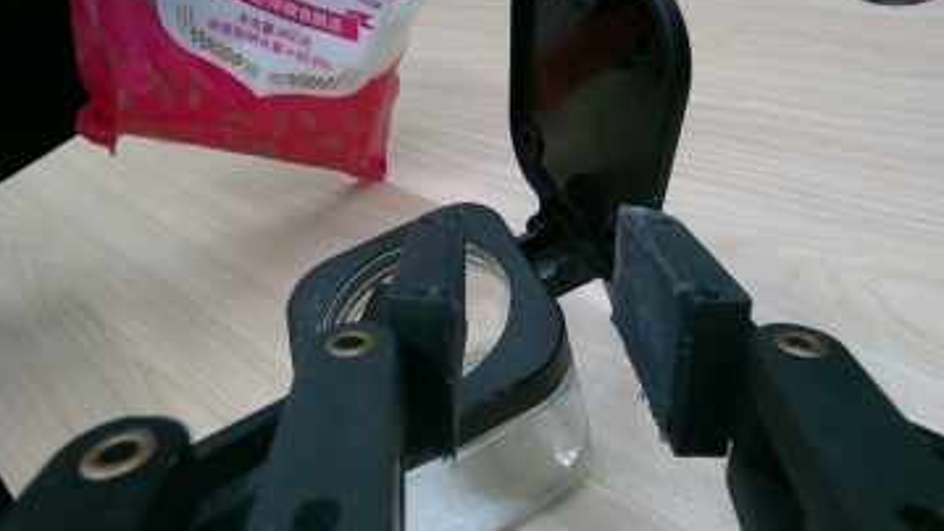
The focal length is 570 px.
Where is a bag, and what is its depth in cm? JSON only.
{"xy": [232, 30], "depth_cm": 24.8}
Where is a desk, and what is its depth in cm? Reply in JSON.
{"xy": [858, 164], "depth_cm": 27.5}
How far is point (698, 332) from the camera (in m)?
0.072
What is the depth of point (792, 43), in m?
0.359
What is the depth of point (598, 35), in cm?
12.5
